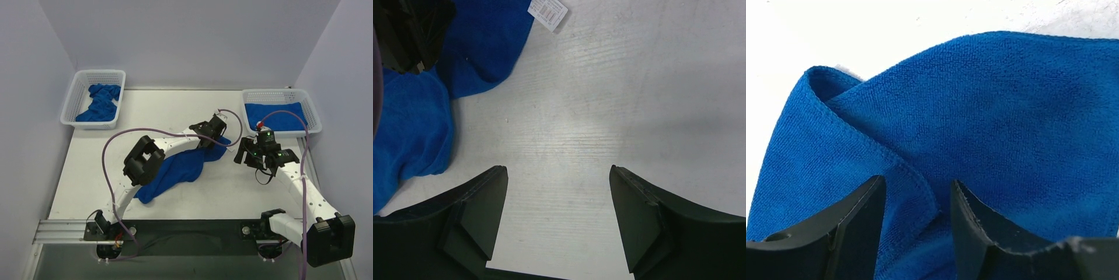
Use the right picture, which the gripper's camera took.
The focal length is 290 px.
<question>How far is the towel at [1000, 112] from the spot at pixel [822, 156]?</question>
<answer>About 0.092 m.</answer>
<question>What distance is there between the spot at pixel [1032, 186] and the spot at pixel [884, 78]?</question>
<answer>About 0.091 m.</answer>
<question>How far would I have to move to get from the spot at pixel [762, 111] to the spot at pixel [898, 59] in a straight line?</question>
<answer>About 0.089 m.</answer>
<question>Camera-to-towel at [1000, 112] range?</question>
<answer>About 0.142 m.</answer>
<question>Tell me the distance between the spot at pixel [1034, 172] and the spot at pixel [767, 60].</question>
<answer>About 0.160 m.</answer>
